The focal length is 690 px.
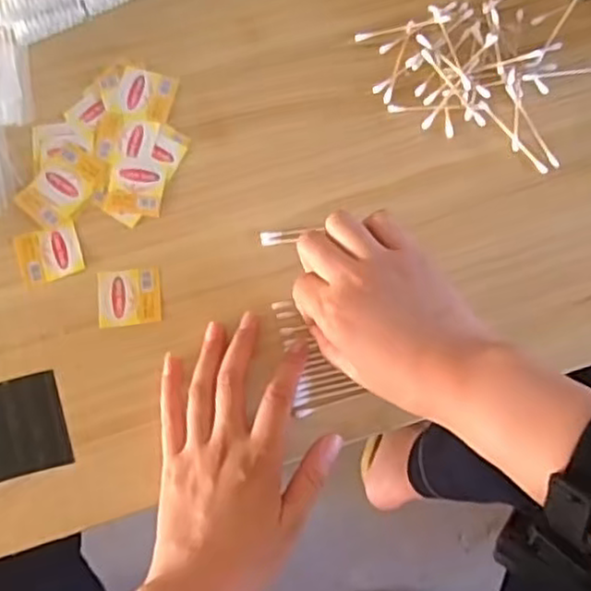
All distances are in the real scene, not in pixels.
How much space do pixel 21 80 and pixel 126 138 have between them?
9.1 centimetres

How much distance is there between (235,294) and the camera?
1.587 ft

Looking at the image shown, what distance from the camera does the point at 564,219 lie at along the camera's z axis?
1.605 ft

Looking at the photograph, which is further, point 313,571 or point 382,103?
point 313,571

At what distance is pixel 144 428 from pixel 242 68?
26.7 centimetres

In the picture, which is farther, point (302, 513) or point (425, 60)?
point (425, 60)

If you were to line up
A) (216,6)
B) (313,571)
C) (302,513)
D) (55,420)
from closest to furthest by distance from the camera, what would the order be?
(302,513) < (55,420) < (216,6) < (313,571)

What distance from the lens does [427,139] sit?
19.53 inches

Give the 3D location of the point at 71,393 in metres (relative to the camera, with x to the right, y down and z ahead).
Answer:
(-0.151, 0.065, 0.477)

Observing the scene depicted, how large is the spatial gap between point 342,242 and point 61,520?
0.845ft

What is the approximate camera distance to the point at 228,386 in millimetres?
440

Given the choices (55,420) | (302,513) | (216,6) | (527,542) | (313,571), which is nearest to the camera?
(527,542)

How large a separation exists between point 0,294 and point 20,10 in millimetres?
201

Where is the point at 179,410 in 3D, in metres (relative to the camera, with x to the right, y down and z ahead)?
(-0.074, 0.073, 0.456)

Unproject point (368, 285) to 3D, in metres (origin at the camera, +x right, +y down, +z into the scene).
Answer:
(0.042, -0.006, 0.399)

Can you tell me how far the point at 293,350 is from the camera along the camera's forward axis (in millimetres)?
473

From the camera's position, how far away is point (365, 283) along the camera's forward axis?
15.75 inches

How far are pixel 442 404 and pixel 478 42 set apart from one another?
0.944 feet

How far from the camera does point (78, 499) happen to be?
46.8cm

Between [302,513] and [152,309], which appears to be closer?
[302,513]

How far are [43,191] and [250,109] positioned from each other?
0.529 ft

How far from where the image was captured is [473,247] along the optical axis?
0.482 m

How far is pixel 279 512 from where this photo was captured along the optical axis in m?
0.423
